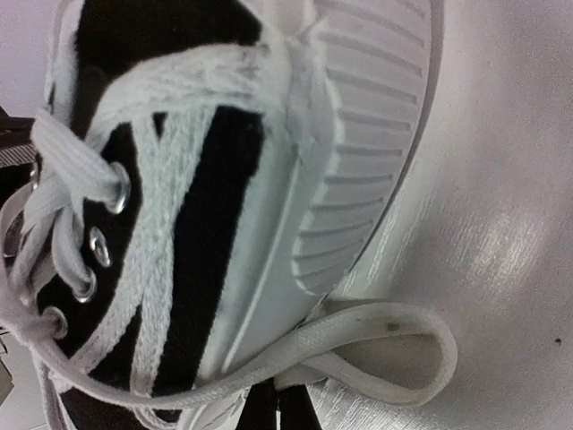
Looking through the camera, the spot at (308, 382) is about 7.6 centimeters away.
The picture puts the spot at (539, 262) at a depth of 4.3 centimeters.
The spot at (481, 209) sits 5.0 centimeters from the camera.
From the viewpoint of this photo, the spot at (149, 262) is 4.9 centimeters away.
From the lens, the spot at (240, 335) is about 5.7 centimeters away.
